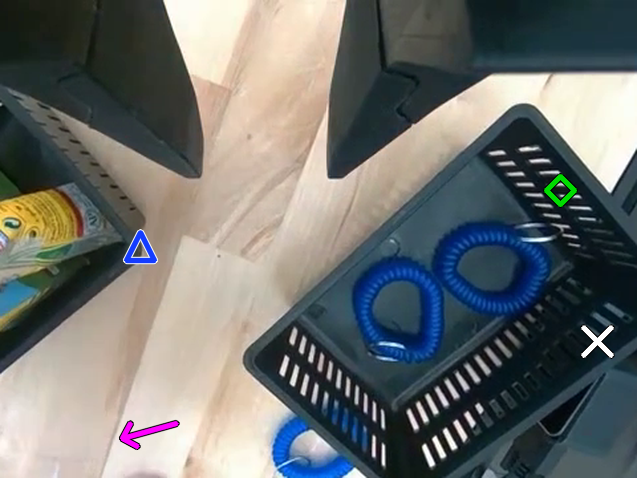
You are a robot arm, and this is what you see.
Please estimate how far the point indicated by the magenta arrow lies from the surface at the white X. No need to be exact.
263 mm
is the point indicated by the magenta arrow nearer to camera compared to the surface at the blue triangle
no
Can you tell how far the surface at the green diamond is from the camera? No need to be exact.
184 mm
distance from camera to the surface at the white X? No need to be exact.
194 mm
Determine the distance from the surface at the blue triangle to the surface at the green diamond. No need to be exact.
176 mm
